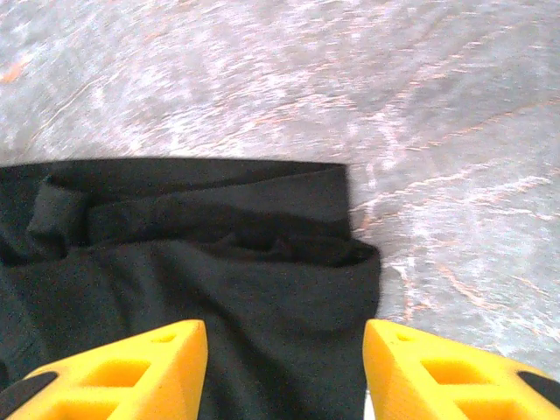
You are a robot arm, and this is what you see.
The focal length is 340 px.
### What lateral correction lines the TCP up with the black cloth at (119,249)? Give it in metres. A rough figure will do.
Best guess: 0.09 metres left.

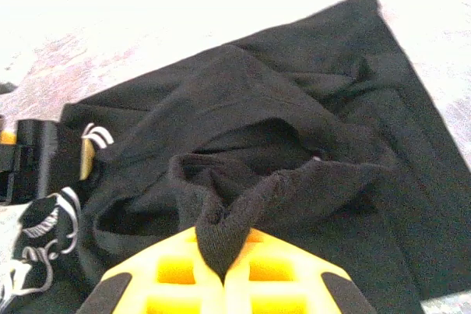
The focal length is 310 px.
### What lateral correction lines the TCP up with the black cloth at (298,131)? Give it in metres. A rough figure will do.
Best guess: 0.05 metres right.

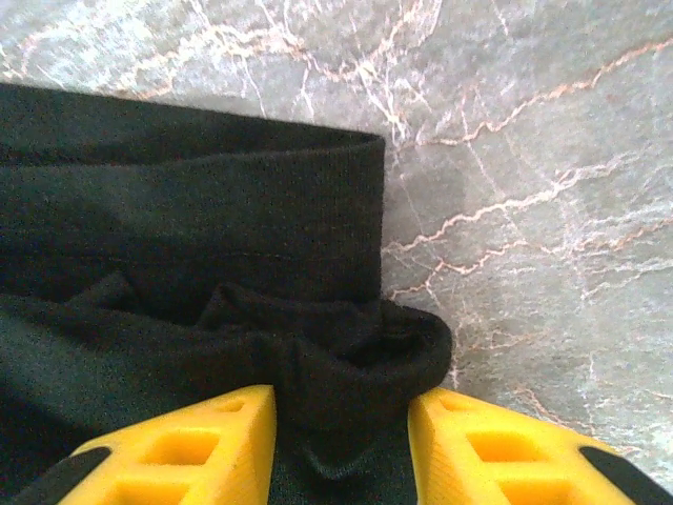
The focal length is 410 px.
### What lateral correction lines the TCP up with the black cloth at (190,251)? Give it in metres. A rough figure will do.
Best guess: 0.03 metres left.

